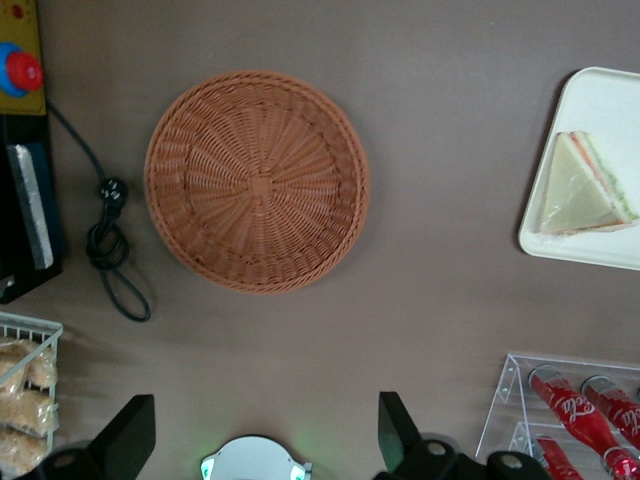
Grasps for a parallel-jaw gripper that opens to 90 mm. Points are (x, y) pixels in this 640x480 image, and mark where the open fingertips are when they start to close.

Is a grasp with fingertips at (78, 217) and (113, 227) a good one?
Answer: No

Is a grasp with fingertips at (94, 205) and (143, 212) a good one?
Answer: Yes

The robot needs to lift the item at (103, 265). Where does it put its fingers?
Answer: [[90, 217], [130, 223]]

